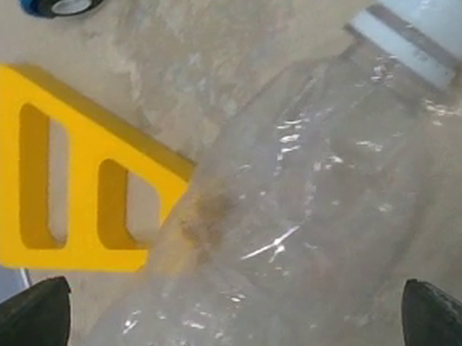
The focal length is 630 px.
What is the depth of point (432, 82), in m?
0.16
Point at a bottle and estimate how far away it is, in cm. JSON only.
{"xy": [295, 218], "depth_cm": 18.0}
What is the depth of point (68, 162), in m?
0.28
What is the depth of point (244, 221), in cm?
18.1
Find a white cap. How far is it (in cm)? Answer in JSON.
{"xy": [448, 26], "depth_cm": 15.1}
